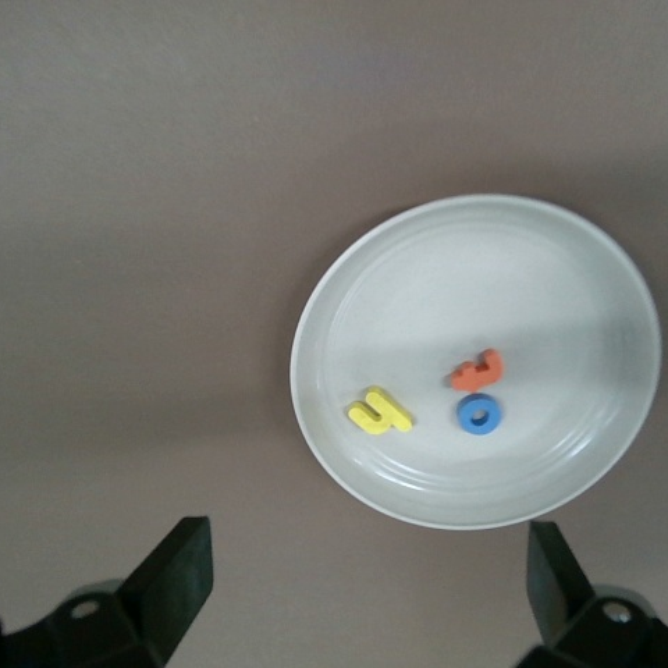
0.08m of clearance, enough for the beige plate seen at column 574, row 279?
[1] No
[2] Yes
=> 1
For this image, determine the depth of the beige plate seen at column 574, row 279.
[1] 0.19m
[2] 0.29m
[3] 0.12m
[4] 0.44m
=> 2
